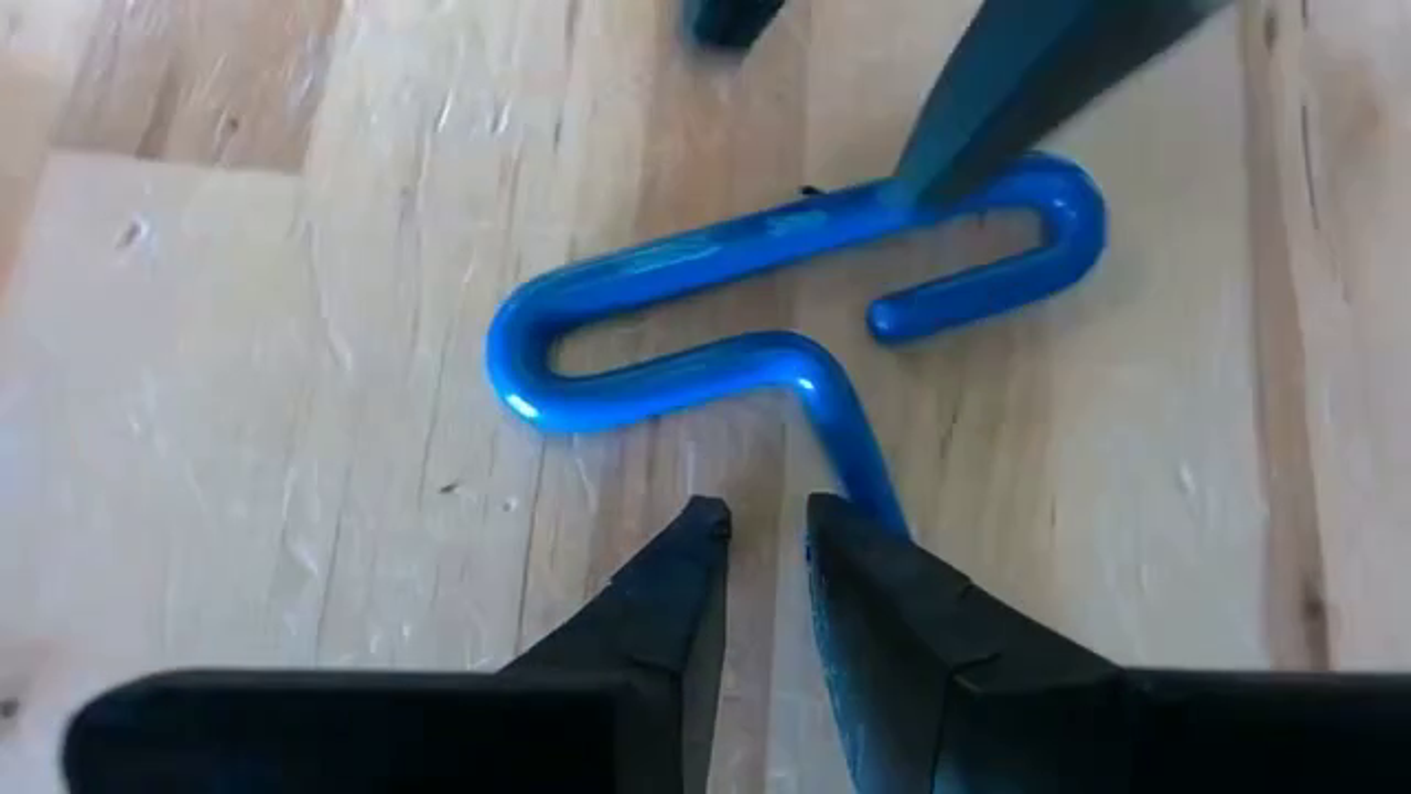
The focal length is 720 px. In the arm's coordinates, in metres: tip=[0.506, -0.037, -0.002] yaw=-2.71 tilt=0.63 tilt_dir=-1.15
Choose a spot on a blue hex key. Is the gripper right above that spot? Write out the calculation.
Blue hex key: pixel (768, 362)
Spot straight below the gripper: (775, 529)
Gap right in the picture ~ -0.001 m
Gap up in the picture ~ 0.025 m
Picture right, in the arm's axes = (cos(yaw), sin(yaw)) = (cos(-2.71), sin(-2.71)) = (-0.908, -0.418)
Picture up, in the arm's axes = (-sin(yaw), cos(yaw)) = (0.418, -0.908)
Move = gap right * picture right + gap up * picture up = -0.001 * (-0.908, -0.418) + 0.025 * (0.418, -0.908) = (0.011, -0.022) m
New position = tip + move = (0.506, -0.037) + (0.011, -0.022) = (0.517, -0.059) m
Length of the move = sqrt(0.011**2 + (-0.022)**2) = 0.025 m
Lined up (within 0.02 m)? 0.025 >= 0.02, so no
